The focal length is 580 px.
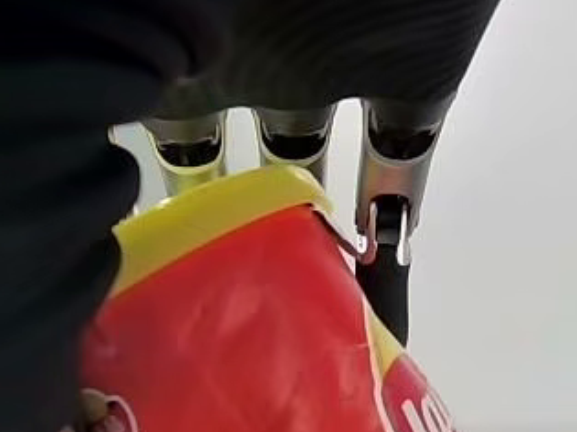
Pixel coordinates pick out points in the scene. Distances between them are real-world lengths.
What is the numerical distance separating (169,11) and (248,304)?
49 mm

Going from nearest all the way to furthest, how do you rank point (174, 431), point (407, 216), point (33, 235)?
point (33, 235), point (174, 431), point (407, 216)

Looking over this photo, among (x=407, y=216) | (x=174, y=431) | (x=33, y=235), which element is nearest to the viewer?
(x=33, y=235)

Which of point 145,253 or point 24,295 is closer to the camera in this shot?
point 24,295

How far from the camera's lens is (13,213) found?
0.174 ft

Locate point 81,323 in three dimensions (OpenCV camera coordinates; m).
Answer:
(-0.025, 0.013, 0.069)

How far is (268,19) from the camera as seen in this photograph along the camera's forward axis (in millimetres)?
72

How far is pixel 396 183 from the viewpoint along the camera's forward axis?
0.132m

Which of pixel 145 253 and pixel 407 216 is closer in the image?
pixel 145 253

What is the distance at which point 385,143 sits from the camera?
0.405 ft

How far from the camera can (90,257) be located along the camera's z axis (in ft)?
0.216

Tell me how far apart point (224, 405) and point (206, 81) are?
49mm

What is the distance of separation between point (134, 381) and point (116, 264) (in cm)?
2.5

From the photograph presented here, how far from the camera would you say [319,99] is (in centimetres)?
9.5

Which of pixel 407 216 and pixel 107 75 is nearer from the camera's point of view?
pixel 107 75

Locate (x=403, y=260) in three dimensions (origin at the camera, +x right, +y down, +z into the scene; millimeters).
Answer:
(29, 11, 143)

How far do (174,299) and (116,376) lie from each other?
1.5 centimetres

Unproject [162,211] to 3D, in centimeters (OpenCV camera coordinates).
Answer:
(-2.2, 0.0, 10.0)

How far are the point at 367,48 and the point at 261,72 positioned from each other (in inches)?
0.59

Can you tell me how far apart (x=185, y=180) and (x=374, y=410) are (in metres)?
0.082

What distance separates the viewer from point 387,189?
0.133 meters

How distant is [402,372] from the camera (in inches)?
3.85

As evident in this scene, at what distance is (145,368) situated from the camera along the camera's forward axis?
8.9cm
